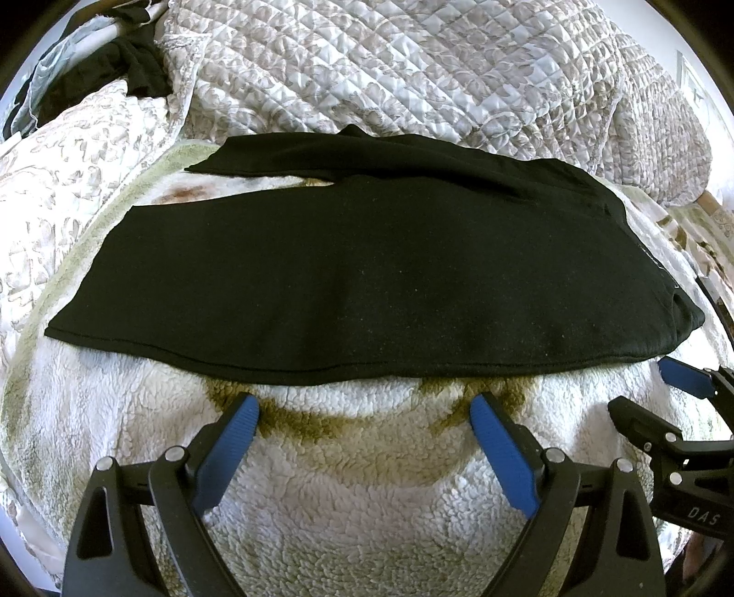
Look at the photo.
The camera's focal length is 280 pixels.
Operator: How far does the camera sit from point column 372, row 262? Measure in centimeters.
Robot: 15.5
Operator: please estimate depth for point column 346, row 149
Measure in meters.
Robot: 0.242
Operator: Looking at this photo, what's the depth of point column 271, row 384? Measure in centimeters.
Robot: 11.3
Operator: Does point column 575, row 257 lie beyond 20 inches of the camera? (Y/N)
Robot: N
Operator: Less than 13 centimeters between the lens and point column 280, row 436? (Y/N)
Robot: Y
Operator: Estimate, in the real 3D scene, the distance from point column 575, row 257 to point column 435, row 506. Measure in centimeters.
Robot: 20.5
